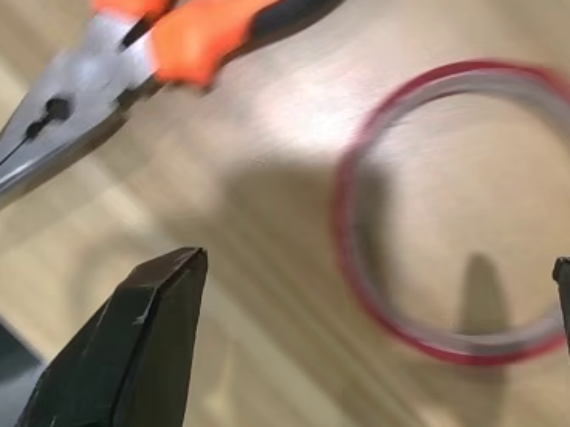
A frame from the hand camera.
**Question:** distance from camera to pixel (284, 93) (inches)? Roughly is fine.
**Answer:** About 7 in.

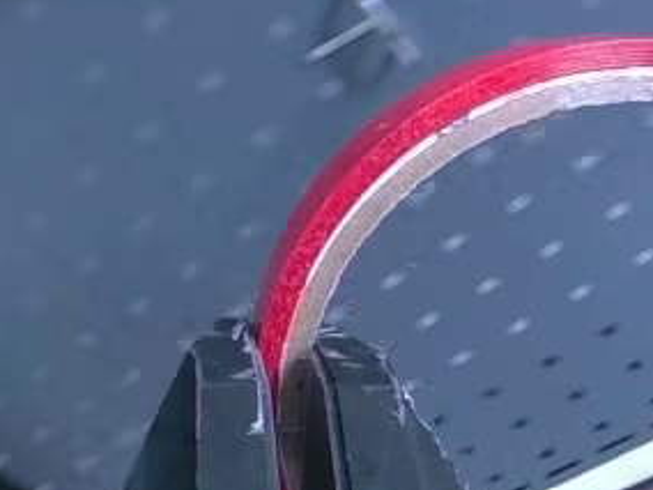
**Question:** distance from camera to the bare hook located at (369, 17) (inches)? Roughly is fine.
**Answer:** About 11 in.

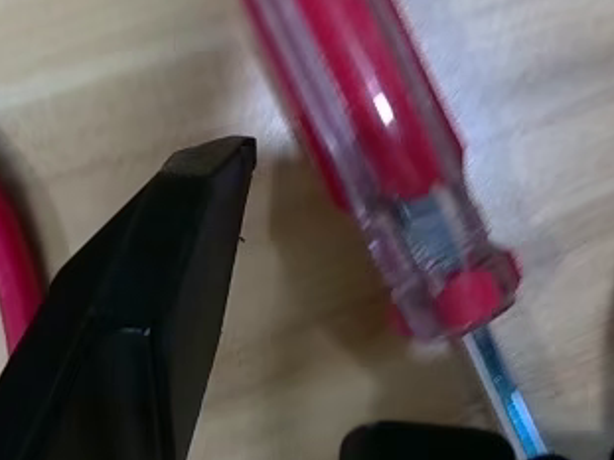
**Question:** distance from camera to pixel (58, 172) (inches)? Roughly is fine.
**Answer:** About 5 in.

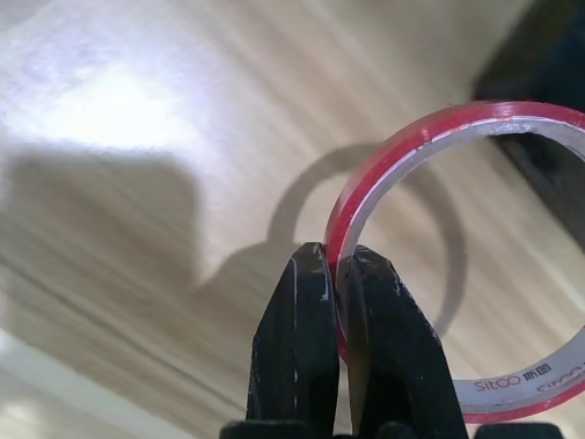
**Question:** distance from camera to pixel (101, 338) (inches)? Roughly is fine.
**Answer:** About 5 in.

